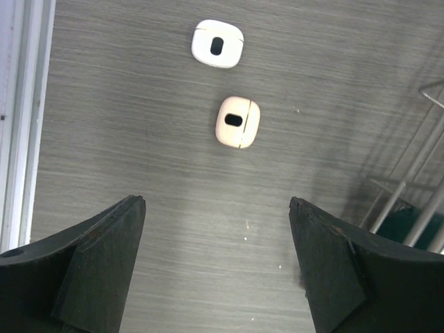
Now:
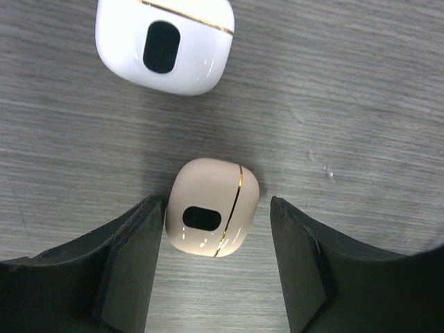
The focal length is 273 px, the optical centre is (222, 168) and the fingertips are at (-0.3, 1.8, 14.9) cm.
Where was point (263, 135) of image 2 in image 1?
[260, 90]
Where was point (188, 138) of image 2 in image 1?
[225, 91]
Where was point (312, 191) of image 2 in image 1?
[289, 120]
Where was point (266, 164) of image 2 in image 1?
[263, 104]
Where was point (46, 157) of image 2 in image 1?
[161, 100]
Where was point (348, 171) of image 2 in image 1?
[307, 109]
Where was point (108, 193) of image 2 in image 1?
[187, 119]
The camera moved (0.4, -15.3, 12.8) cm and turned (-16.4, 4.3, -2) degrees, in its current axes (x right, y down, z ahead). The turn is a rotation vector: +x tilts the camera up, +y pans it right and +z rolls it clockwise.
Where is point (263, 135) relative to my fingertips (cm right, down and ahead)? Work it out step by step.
Match in image 1: (260, 90)
Lens distortion: small
With the camera's turn undone = (260, 90) rotated by (16.4, -4.3, 2) degrees = (247, -2)
Disparity in y = -2 - 135 = -137 px
Pixels from centre = -2 - 168 = -170 px
Depth = (focal length * move down - pixels from centre * move ahead) / disparity = (273 * (-15.3) - (-170) * 12.8) / (-137) = (-4176.9 - (-2176)) / (-137) = -2000.9 / (-137) = 14.6 cm
Right of the camera = (x - centre x) * depth / focal length = (263 - 222) * 14.6 / 273 = 2.2 cm
Down from the camera = (y - centre y) * depth / focal length = (135 - 168) * 14.6 / 273 = -1.8 cm
Offset = (right, down, depth) - fingertips = (2.2, -1.8, 14.6) - (-0.3, 1.8, 14.9) = (2.5, -3.6, -0.3) cm
Between the fingers? no
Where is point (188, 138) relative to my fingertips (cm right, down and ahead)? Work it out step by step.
Match in image 1: (225, 91)
Lens distortion: small
With the camera's turn undone = (225, 91) rotated by (16.4, -4.3, 2) degrees = (208, -4)
Disparity in y = -4 - 138 = -142 px
Pixels from centre = -4 - 168 = -172 px
Depth = (focal length * move down - pixels from centre * move ahead) / disparity = (273 * (-15.3) - (-172) * 12.8) / (-142) = (-4176.9 - (-2201.6)) / (-142) = -1975.3 / (-142) = 13.9 cm
Right of the camera = (x - centre x) * depth / focal length = (188 - 222) * 13.9 / 273 = -1.7 cm
Down from the camera = (y - centre y) * depth / focal length = (138 - 168) * 13.9 / 273 = -1.5 cm
Offset = (right, down, depth) - fingertips = (-1.7, -1.5, 13.9) - (-0.3, 1.8, 14.9) = (-1.4, -3.3, -1.0) cm
Between the fingers? no
